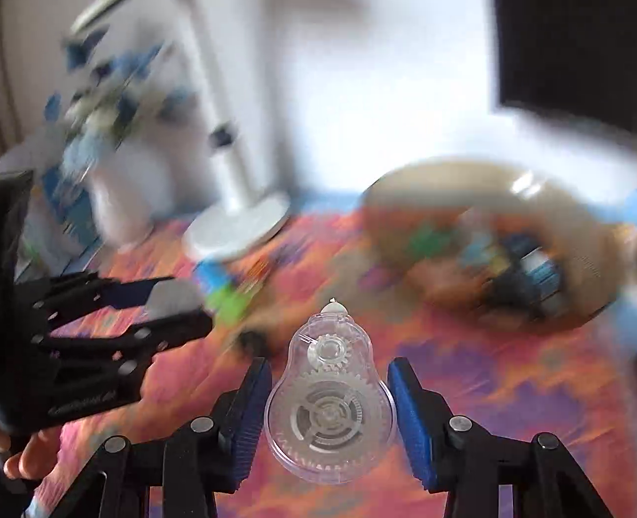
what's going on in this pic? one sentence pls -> A gripper with blue-padded jaws is around a clear teardrop-shaped dispenser with gears inside, over a colorful tabletop with a bowl, a lamp and a vase of flowers blurred behind.
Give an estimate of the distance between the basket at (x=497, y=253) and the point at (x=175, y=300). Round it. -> 28 cm
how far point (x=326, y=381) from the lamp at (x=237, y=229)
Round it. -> 33 cm
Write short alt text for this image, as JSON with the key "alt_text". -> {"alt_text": "Gripper jaws around a clear correction tape dispenser above a colorful floral cloth"}
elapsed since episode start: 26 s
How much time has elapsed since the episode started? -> 26 seconds
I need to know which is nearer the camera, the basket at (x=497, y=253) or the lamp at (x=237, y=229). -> the basket
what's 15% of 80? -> 15% of 80 is 12.
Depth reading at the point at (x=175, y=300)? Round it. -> 15 cm
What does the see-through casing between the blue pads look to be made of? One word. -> Plastic
